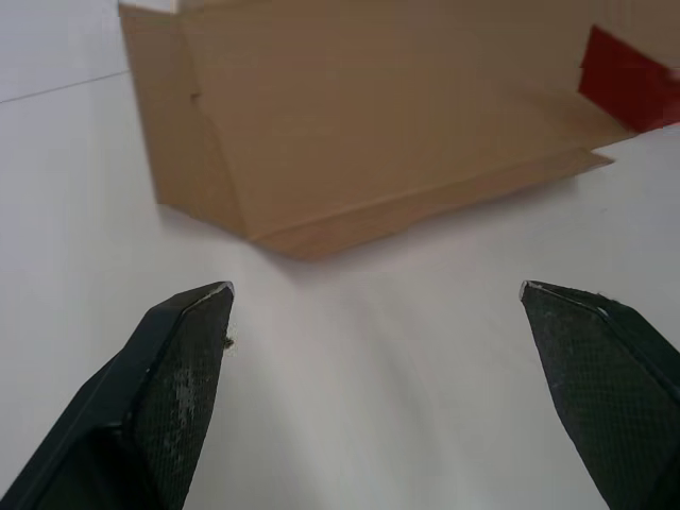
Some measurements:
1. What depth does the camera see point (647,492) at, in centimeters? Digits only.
6.3
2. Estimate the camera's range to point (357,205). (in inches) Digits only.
8.7
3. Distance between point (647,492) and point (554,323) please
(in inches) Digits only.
1.3
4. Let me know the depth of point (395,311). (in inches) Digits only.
7.6
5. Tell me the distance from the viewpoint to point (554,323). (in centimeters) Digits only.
8.9
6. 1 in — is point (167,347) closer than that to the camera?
No.
